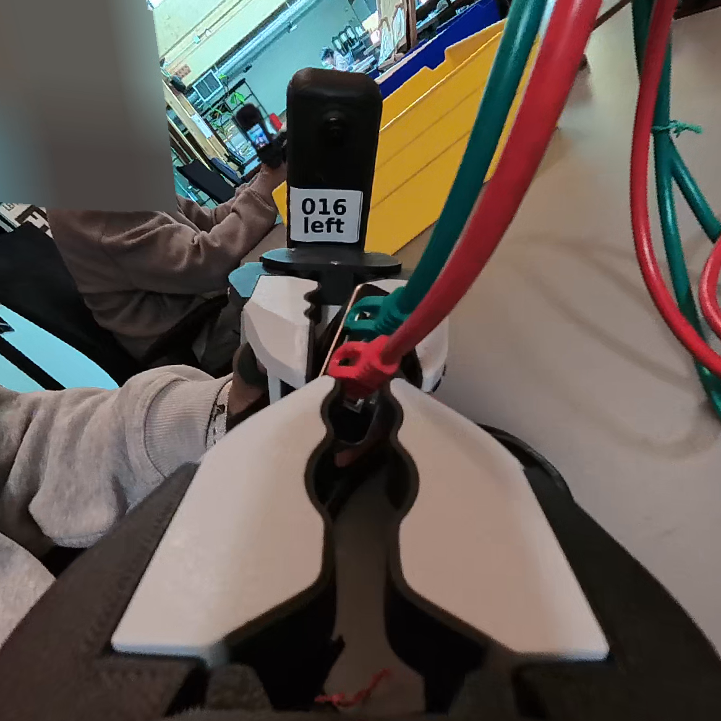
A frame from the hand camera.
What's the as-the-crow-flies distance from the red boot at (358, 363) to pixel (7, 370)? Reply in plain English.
The direct distance between the red boot at (358, 363) and pixel (7, 370) works out to 443.2 cm.
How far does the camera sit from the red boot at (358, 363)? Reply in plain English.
The distance between the lens and the red boot at (358, 363) is 12.9 cm.
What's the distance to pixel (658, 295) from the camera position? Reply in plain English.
In this image, the depth of pixel (658, 295) is roughly 18.5 cm.
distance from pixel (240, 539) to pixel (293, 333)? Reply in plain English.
Pixel (240, 539) and pixel (293, 333) are 9.6 cm apart.
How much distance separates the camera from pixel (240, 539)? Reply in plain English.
From the look of it, pixel (240, 539) is 7.7 cm from the camera.
